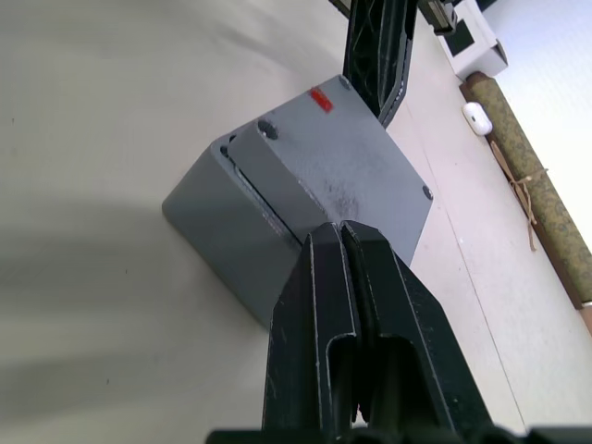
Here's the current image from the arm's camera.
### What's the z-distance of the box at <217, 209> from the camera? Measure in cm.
Around 11.0 cm

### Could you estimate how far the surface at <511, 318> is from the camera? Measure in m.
Around 0.298 m

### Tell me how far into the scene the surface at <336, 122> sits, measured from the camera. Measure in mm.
Around 131 mm

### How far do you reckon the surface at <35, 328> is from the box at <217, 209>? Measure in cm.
Around 5.3 cm

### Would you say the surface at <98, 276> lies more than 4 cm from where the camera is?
Yep

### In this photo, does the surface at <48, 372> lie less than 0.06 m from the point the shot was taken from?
Nope

